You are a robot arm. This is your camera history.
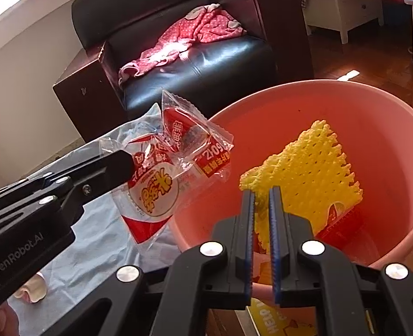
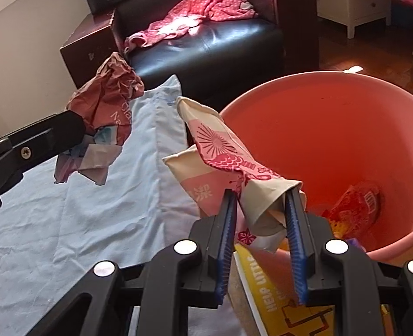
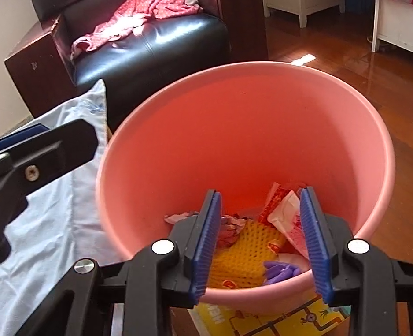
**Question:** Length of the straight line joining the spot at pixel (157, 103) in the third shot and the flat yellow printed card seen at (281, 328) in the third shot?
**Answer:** 30.2 centimeters

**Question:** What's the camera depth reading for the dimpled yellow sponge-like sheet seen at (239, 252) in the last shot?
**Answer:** 28.6 centimeters

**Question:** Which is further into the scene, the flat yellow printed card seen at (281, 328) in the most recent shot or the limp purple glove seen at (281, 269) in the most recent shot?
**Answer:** The flat yellow printed card

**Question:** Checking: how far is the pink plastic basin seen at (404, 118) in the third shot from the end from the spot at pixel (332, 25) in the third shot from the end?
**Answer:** 158.9 centimeters

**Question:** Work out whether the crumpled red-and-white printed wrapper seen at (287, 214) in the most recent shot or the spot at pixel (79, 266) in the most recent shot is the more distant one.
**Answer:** The crumpled red-and-white printed wrapper seen at (287, 214) in the most recent shot

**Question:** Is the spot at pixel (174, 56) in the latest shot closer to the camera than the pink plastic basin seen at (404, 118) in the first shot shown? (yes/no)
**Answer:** No

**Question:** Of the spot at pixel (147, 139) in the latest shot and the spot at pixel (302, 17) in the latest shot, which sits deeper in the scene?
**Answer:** The spot at pixel (302, 17) in the latest shot

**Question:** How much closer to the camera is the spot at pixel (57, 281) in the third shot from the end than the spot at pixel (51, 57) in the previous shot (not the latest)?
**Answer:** 101.8 centimeters

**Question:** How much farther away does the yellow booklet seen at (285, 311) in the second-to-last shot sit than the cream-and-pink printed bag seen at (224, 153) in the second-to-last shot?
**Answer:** 19.5 centimeters

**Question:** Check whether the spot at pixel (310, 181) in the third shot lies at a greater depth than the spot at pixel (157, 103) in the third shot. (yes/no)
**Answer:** Yes

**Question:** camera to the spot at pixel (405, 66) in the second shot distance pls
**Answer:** 103.6 centimeters

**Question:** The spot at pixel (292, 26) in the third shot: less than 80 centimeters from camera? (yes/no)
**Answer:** No

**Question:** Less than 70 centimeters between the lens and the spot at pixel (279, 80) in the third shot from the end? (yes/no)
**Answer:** No

